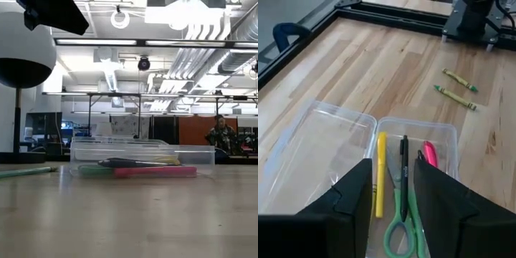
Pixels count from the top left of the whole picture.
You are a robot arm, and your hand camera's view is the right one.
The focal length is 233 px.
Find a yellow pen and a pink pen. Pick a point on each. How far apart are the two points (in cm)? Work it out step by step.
Yellow pen: pixel (379, 172), depth ≈ 35.8 cm
Pink pen: pixel (430, 153), depth ≈ 37.9 cm
Offset across the image ≈ 8.8 cm
Depth offset = 37.9 - 35.8 = 2.1 cm
Distance = √(offset across the image² + depth offset²) = √(8.8² + 2.1²) = 9.0 cm
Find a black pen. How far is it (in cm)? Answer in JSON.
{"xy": [405, 168], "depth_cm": 36.4}
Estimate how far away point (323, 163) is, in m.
0.394
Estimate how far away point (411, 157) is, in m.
0.391
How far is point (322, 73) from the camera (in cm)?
54.1
